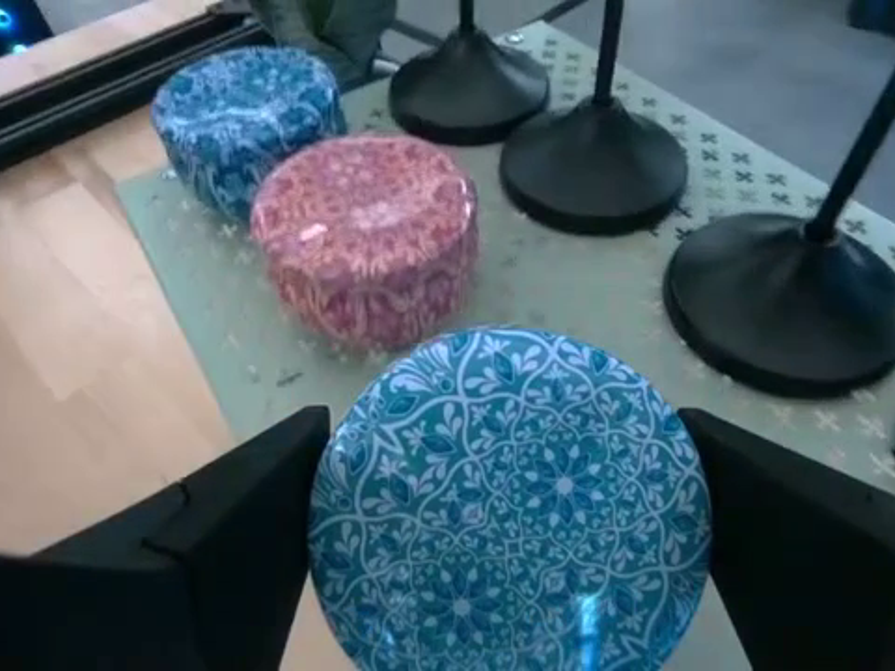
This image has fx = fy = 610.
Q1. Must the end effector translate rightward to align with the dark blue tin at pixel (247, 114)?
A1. nope

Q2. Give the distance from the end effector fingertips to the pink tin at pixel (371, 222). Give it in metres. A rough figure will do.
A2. roughly 0.07 m

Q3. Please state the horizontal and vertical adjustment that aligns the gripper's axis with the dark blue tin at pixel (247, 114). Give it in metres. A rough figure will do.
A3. 0.08 m to the left; 0.05 m up

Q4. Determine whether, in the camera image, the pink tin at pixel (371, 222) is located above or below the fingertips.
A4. above

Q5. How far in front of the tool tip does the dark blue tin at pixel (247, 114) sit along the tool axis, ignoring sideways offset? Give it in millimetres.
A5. roughly 107 mm

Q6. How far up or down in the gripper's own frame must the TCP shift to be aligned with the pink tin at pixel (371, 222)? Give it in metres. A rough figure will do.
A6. 0.03 m up

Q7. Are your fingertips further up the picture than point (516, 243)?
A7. nope

